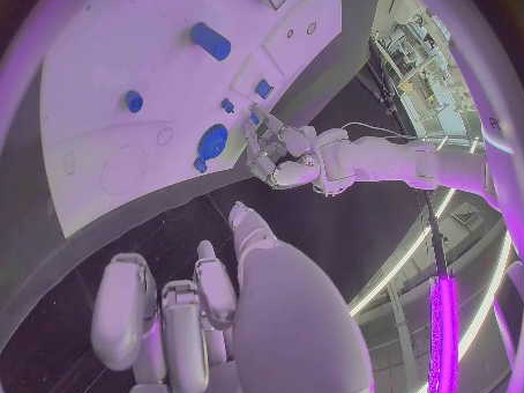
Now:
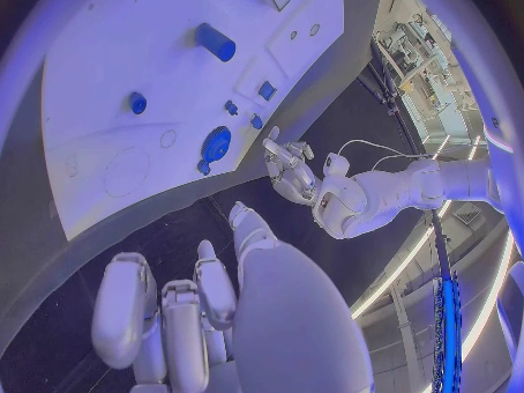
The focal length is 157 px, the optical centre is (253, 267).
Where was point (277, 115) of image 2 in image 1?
[275, 113]
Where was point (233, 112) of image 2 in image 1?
[230, 110]
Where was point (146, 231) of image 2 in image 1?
[143, 229]
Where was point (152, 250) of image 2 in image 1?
[150, 247]
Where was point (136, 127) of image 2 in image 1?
[133, 125]
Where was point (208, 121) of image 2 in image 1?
[204, 119]
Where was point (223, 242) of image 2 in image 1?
[220, 239]
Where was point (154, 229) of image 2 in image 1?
[151, 227]
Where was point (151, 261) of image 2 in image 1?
[149, 260]
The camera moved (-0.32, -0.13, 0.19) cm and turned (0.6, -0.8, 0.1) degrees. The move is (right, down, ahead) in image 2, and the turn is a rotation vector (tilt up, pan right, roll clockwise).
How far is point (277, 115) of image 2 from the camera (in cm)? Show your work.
In image 1: (275, 113)
Lens distortion: too large to triangulate
Estimated depth ≈ 32.0 cm
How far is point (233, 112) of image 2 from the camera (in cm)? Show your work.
In image 1: (230, 110)
Lens distortion: too large to triangulate
Estimated depth ≈ 19.2 cm
